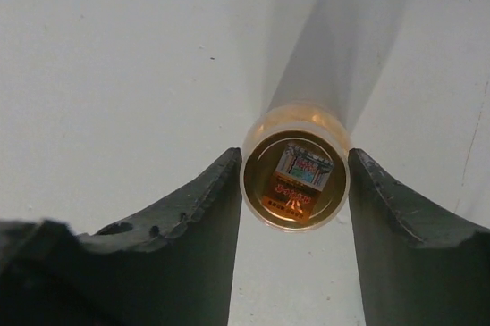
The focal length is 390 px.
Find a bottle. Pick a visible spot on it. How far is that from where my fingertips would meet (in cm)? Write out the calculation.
Where the fingertips would meet: pixel (295, 157), depth ≈ 14.9 cm
Bottle: pixel (295, 147), depth ≈ 13.7 cm
Ahead = object depth - fingertip depth = 13.7 - 14.9 = -1.2 cm
Right of the fingertips ≈ 0.0 cm
Down from the fingertips ≈ -0.5 cm
Total distance = √(ahead² + right² + down²) = √((-1.2)² + 0.0² + (-0.5)²) = 1.3 cm
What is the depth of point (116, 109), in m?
0.235
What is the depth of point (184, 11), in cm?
22.8
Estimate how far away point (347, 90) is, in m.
0.228
